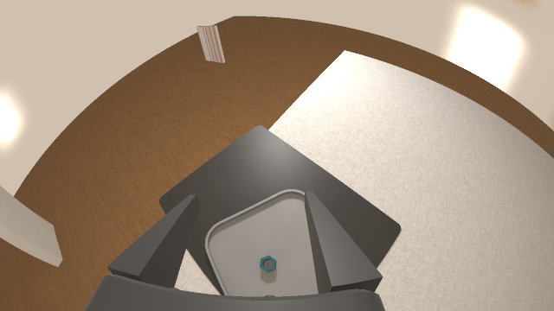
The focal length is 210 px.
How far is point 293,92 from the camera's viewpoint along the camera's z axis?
219.9 centimetres

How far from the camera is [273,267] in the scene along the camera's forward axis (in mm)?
305

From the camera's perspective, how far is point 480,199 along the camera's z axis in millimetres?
334

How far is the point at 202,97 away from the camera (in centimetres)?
230.2

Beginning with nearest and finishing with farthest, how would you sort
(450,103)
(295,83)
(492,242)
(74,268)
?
(492,242) → (450,103) → (74,268) → (295,83)

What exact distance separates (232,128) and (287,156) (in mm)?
1529

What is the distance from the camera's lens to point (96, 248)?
1178 mm

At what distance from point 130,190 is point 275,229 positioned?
1.787 m

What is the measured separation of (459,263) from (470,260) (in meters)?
0.037

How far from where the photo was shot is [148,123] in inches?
82.86

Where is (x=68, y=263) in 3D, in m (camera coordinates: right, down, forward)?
(-1.969, 1.019, 1.046)

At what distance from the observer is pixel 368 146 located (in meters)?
0.469

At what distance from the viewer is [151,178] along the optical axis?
1.609 m

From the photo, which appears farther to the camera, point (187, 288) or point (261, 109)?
point (261, 109)

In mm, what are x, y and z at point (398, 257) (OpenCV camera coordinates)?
(223, 187, 304)

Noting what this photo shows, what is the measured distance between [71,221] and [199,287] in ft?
7.553

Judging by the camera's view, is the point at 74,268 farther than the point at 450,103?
Yes

